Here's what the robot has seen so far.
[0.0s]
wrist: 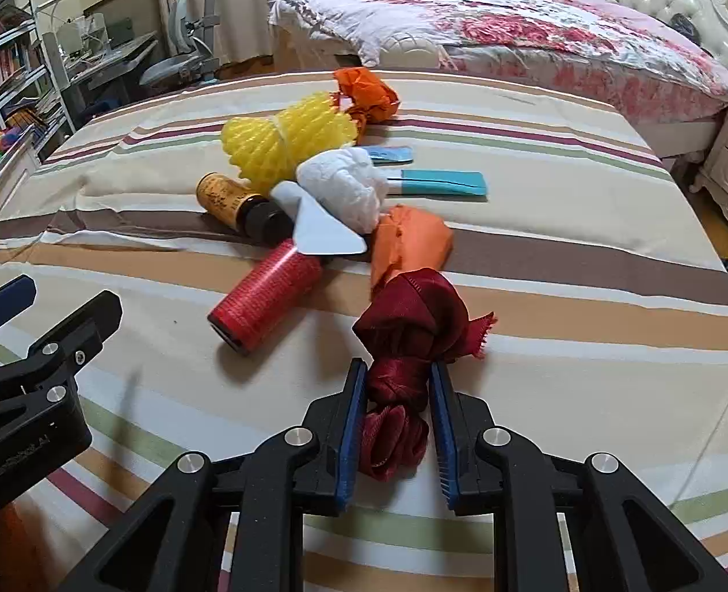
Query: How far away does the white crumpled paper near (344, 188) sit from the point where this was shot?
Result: 155mm
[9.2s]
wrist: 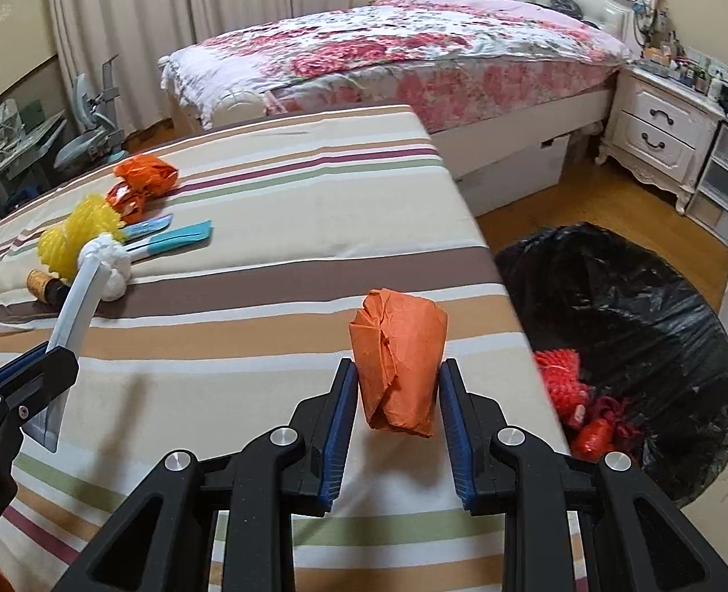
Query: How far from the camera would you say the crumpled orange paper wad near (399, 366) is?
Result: 114mm
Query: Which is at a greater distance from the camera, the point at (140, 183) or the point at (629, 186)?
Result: the point at (629, 186)
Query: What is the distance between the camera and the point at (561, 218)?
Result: 1159mm
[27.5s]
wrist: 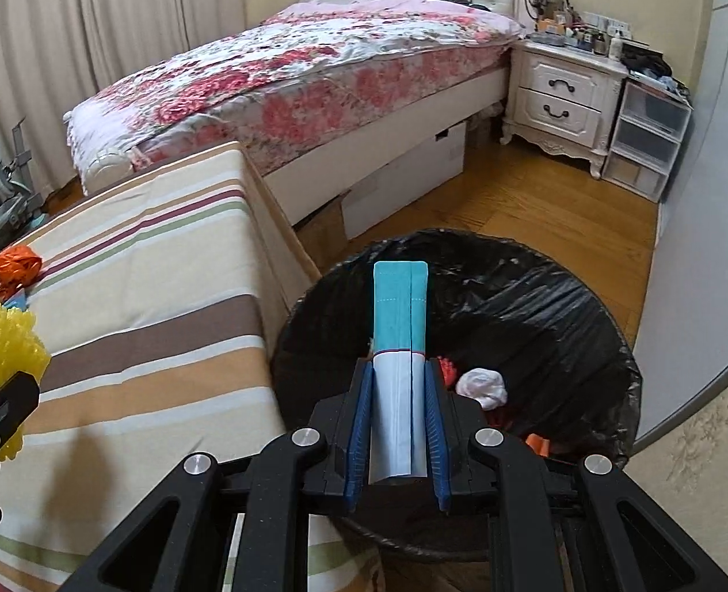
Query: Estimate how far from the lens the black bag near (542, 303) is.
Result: 281mm
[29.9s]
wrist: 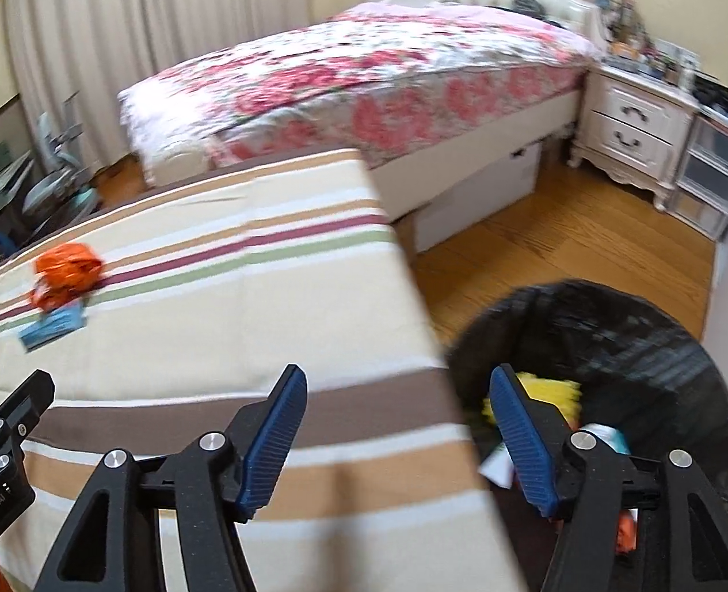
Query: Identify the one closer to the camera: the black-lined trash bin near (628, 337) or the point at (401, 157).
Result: the black-lined trash bin near (628, 337)
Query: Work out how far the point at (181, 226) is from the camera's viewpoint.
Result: 277mm
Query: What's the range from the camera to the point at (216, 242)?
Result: 252mm
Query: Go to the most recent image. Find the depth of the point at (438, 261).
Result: 1119mm
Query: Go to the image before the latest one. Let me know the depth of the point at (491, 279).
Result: 316mm
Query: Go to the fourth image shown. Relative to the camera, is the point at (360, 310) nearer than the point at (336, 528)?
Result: no
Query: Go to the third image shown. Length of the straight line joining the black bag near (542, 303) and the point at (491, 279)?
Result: 55mm
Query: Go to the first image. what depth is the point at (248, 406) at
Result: 132mm
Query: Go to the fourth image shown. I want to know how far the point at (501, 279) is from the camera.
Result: 1035mm
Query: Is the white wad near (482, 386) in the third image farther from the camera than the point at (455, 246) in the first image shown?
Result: yes
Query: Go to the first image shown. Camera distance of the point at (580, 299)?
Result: 145mm
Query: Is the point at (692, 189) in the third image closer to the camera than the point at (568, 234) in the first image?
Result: no
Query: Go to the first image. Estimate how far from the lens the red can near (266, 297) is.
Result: 140mm
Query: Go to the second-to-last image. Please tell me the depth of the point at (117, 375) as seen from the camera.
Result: 168mm
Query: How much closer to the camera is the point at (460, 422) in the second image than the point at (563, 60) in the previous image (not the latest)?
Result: 995mm
